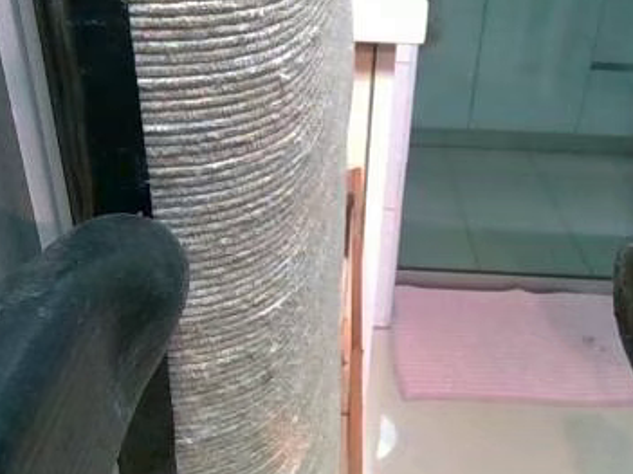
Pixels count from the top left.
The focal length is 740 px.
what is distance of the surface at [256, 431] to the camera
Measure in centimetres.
14.1 cm
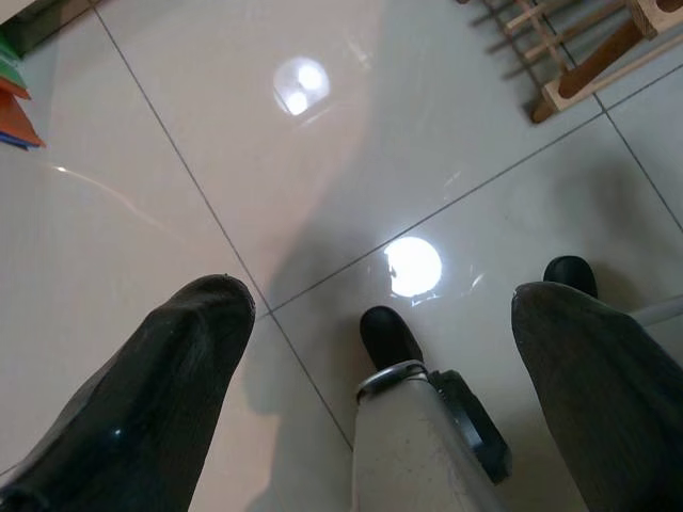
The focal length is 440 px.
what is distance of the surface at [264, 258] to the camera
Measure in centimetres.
68.4 cm
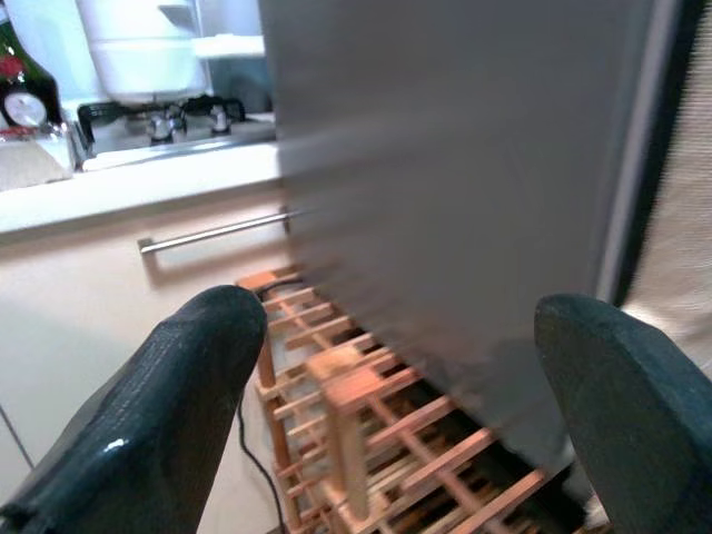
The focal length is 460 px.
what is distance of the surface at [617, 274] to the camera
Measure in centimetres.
23.3 cm
